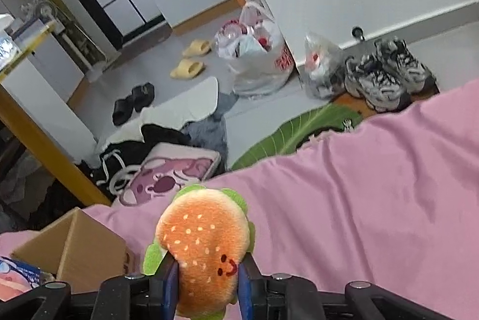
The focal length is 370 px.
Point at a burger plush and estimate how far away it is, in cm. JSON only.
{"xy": [205, 248], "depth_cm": 12.7}
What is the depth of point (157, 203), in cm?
46.4
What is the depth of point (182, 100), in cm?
166.0
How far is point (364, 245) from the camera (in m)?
0.274
